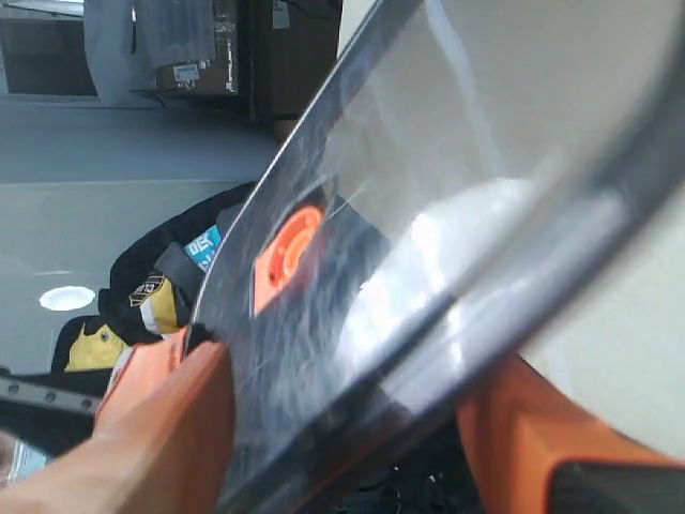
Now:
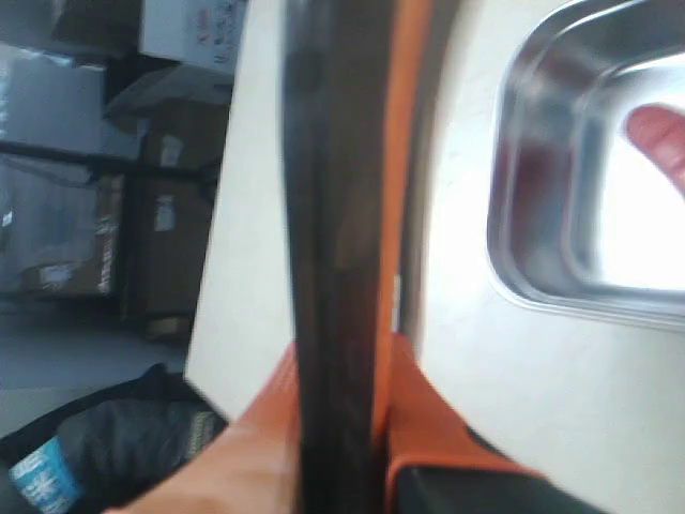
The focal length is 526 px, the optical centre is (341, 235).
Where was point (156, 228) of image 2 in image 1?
[274, 26]
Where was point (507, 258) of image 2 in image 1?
out of view
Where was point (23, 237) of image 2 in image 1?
[152, 35]
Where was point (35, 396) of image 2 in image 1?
[187, 188]
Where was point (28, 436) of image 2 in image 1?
[187, 222]
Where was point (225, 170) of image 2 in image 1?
out of view
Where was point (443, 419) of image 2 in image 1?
on the gripper
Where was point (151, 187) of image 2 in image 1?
out of view
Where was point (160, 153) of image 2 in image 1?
out of view
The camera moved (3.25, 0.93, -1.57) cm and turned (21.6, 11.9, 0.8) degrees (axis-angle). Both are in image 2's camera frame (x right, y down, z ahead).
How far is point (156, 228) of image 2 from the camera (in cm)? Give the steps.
Match in image 1: (274, 26)
Lens distortion: small
Corrected for the turn = (274, 26) rotated by (-21.6, -11.9, -0.8) degrees = (165, 232)
Disparity in x = 165 - 156 = 9 px, too small to triangulate
Depth by eye ~ 169.9 cm
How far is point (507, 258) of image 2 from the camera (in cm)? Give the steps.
Match in image 1: out of view, so can't triangulate
Depth by eye ~ 28.2 cm
